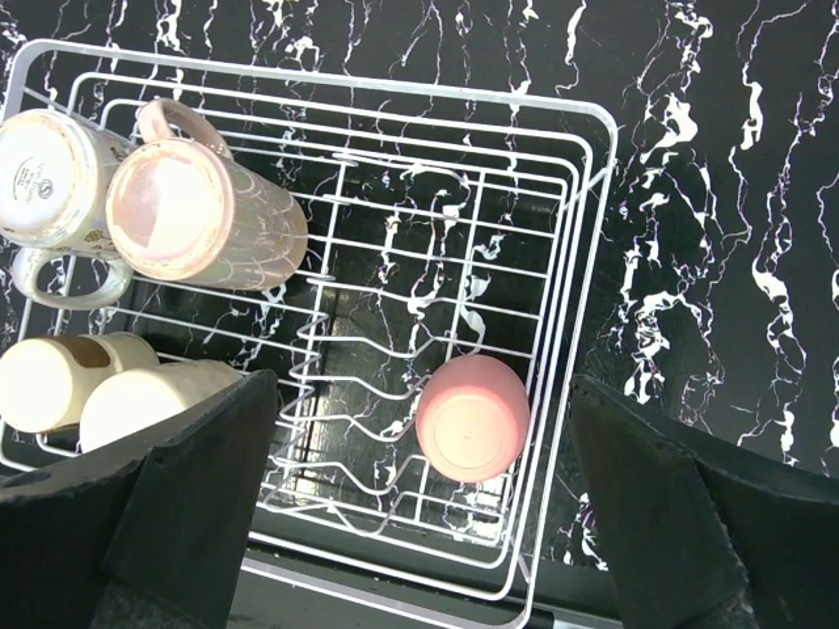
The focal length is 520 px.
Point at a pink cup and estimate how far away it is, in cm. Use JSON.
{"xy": [473, 413], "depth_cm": 27.4}
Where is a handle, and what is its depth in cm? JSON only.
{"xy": [30, 261], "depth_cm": 33.3}
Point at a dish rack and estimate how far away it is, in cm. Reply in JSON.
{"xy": [455, 228], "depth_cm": 41.3}
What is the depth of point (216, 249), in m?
0.295
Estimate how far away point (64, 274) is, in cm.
46.3
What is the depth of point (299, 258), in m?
0.398
